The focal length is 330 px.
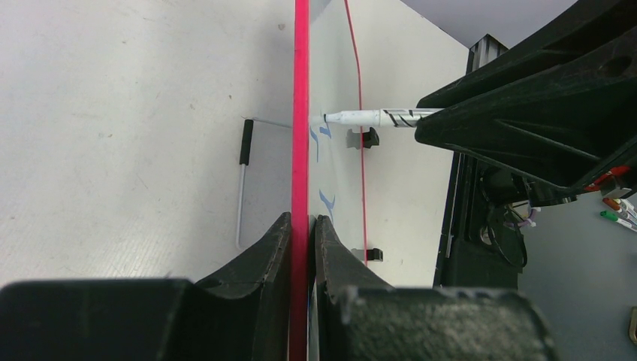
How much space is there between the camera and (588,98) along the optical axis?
0.429ft

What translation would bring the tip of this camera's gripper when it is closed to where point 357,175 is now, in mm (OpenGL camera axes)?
(58, 28, -266)

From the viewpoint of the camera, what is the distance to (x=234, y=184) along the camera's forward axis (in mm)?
360

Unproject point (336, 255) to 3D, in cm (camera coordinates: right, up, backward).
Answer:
(0.6, -2.0, -9.4)

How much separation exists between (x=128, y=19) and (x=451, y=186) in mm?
475

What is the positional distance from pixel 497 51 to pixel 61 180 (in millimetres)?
723

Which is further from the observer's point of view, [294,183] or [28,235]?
[28,235]

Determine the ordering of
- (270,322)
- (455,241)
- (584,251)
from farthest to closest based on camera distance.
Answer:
(584,251)
(455,241)
(270,322)

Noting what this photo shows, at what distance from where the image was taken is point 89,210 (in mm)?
299

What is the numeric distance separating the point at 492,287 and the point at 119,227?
49.1 centimetres

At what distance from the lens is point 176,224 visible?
0.327m

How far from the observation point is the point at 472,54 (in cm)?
60.0

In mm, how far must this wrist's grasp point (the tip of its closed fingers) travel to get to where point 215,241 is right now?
219

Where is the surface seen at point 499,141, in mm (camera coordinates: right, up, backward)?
(92, 22, -161)

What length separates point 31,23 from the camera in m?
0.314

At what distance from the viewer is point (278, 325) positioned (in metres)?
0.077

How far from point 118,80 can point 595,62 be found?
15.05 inches

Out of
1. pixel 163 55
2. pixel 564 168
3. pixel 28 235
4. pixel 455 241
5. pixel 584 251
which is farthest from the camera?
pixel 584 251

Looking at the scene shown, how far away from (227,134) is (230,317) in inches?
13.48

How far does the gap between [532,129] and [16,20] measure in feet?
1.445

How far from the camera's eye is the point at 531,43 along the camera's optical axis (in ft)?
0.484

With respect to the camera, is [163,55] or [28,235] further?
[163,55]

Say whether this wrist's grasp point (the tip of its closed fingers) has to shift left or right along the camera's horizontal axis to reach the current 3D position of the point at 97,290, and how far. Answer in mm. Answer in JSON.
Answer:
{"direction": "left", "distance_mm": 18}

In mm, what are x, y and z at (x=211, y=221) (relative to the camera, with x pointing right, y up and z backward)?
(-111, -39, -341)

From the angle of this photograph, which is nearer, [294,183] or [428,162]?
[294,183]

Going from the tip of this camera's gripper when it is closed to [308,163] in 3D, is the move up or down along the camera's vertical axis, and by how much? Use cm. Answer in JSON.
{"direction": "up", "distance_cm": 2.5}

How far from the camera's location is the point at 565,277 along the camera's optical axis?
0.559 m
